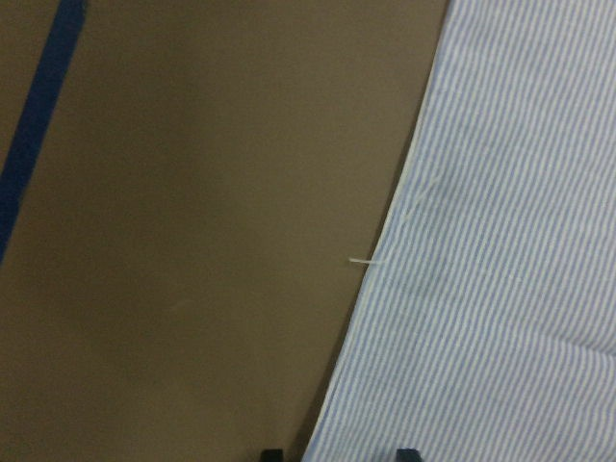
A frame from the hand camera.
**Question:** Could you check if pixel column 128, row 387 is closer to the camera than 20 centimetres? Answer yes or no.
**Answer:** yes

**Question:** What's the camera depth reading for pixel column 166, row 252 in centimeters? No need to be exact. Don't use digits.
**Answer:** fifteen centimetres

**Question:** Estimate how far pixel column 397, row 105 lies from pixel column 406, row 23 in the physical scene. (in centimeters) No need to be exact. Don't use digits.
**Answer:** three centimetres

**Question:** Depth of pixel column 496, row 123 from the viewer in centimeters? No need to be exact. Don't use digits.
**Answer:** fifteen centimetres

**Question:** How far away from the viewer does pixel column 406, row 23 sit in centimeters? No need to be exact. Don't use digits.
**Answer:** fifteen centimetres

**Question:** Does pixel column 226, row 216 fall at a range of less than 40 centimetres from the camera? Answer yes or no.
**Answer:** yes

